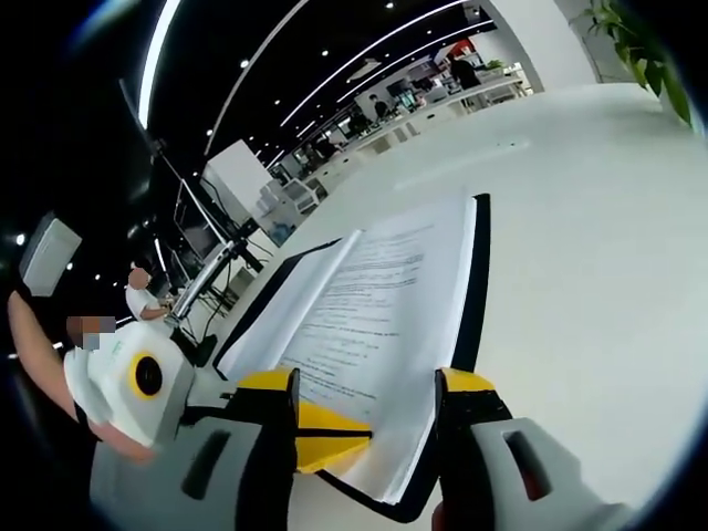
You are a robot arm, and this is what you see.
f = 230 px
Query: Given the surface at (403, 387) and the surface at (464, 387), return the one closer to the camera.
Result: surface at (464, 387)
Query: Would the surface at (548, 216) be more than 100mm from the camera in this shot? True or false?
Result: true
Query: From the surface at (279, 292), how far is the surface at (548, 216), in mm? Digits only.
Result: 429
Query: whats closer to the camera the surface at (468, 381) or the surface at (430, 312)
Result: surface at (468, 381)
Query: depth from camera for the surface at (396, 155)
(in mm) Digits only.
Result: 769
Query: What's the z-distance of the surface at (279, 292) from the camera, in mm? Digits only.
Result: 421
